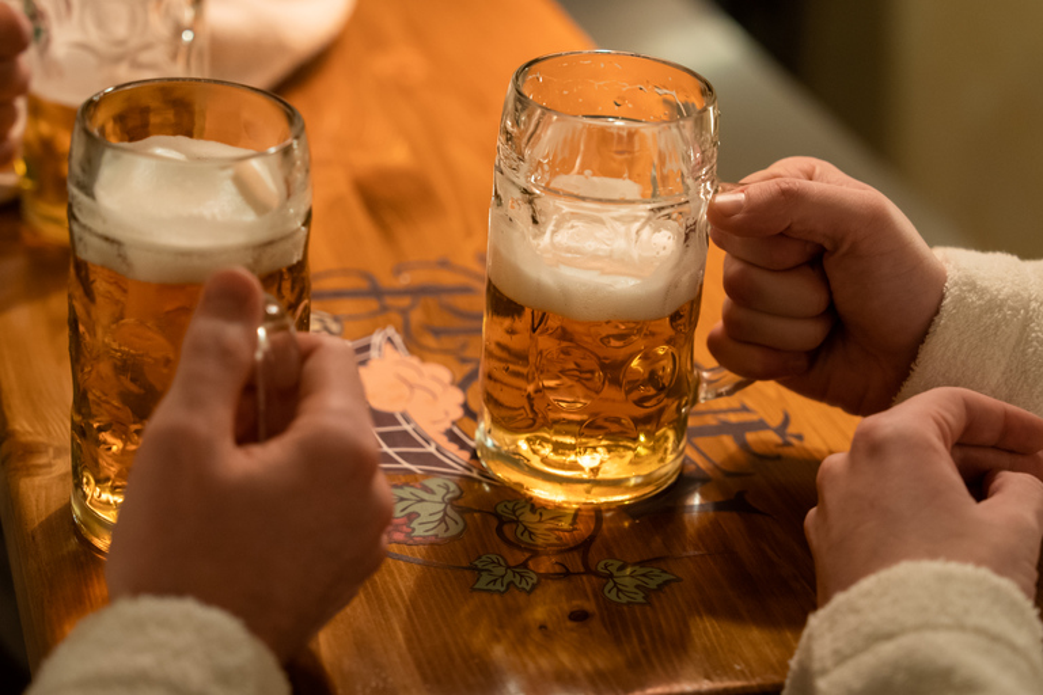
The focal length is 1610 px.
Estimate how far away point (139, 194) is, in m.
0.613
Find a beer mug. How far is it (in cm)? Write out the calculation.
Position in the image: (167, 246)
Edges: (78, 527), (228, 83)
Span in pixels = √((228 - 78)² + (527 - 83)²) = 469 px
Physical span ≈ 18.5 cm
Distance from the camera = focal length · physical span / span in pixels = 1610 · 18.5 / 469 = 63.5 cm
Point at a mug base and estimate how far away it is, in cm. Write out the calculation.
Position in the image: (566, 482)
Edges: (482, 466), (664, 487)
Span in pixels = √((664 - 482)² + (487 - 466)²) = 183 px
Physical span ≈ 8.5 cm
Distance from the camera = focal length · physical span / span in pixels = 1610 · 8.5 / 183 = 74.8 cm
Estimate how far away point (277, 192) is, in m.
0.627
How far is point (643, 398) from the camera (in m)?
0.723
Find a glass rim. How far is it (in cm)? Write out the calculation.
Position in the image: (193, 80)
Edges: (76, 110), (302, 121)
Span in pixels = √((302 - 76)² + (121 - 110)²) = 226 px
Physical span ≈ 9.1 cm
Distance from the camera = focal length · physical span / span in pixels = 1610 · 9.1 / 226 = 64.8 cm
